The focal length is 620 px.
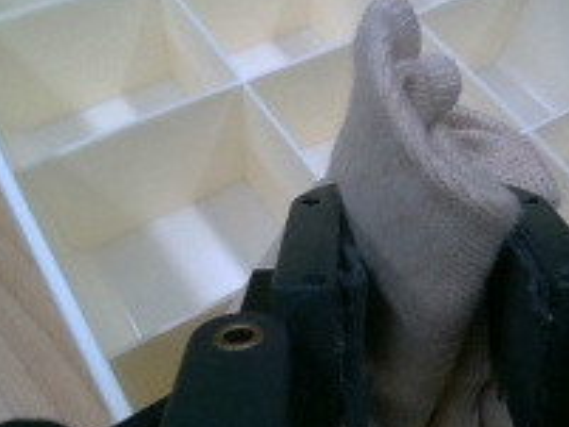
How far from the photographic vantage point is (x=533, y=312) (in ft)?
0.229

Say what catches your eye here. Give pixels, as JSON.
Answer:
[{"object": "rolled beige sock", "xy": [428, 205]}]

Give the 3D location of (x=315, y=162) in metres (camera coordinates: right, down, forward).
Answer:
(0.012, -0.019, 0.225)

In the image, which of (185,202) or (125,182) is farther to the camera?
(185,202)

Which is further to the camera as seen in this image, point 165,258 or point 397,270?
point 165,258

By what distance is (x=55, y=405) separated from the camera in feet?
0.595

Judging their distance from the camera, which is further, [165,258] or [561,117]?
[165,258]

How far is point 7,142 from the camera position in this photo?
8.90 inches

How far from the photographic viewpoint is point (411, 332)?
85mm

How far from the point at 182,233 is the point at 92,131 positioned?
0.057 m

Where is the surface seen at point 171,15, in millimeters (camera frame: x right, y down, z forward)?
(-38, -68, 213)

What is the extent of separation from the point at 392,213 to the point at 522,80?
0.618 ft

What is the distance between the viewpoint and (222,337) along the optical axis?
2.68 inches

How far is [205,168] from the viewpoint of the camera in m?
0.203

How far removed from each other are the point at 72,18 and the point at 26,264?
0.080 meters

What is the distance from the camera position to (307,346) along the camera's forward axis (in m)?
0.071

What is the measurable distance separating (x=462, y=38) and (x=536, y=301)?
18.2 cm

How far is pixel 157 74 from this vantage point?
241 millimetres
